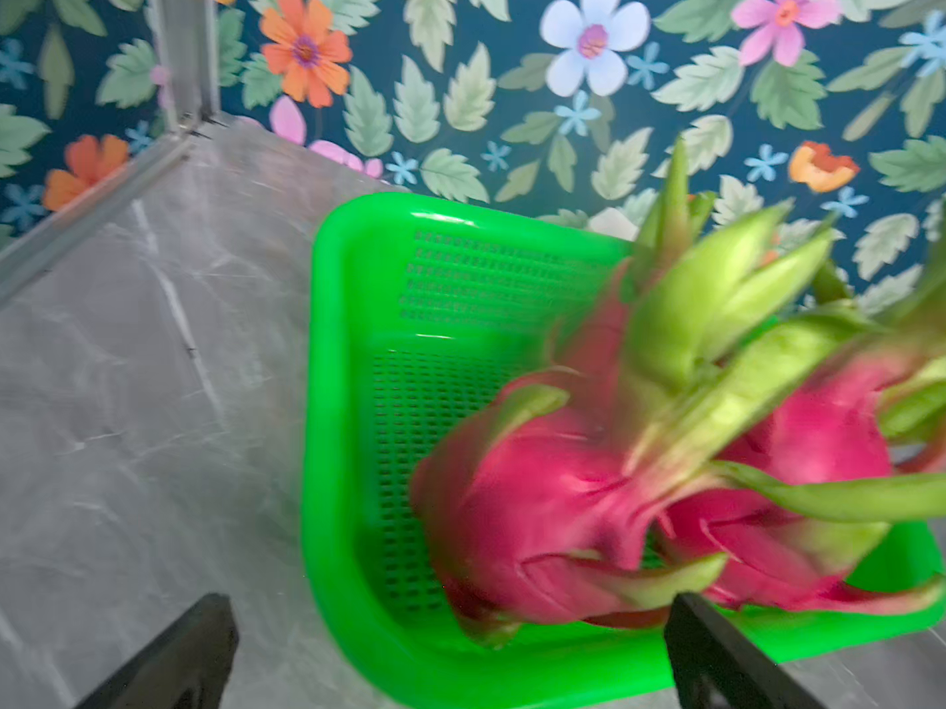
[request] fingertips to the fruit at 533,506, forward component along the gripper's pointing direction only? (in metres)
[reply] around 0.070 m
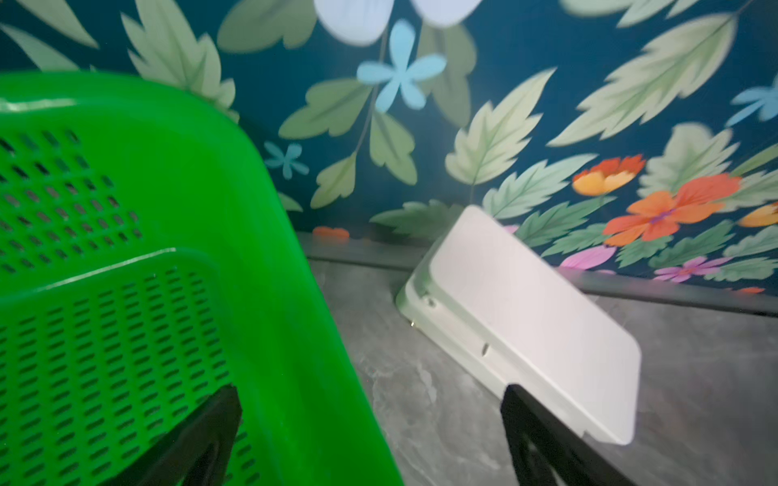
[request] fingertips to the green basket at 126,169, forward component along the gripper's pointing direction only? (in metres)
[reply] around 0.075 m
